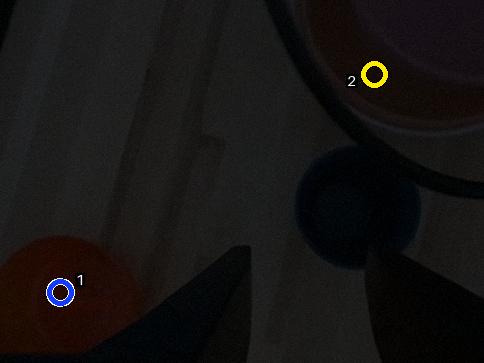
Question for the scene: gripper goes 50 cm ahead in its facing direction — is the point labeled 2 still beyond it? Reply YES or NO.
NO

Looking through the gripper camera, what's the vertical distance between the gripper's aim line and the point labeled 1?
Down: 16.6 cm

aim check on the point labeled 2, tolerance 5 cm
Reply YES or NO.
NO

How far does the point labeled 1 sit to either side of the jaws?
Left: 18.9 cm

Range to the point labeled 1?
~40.2 cm

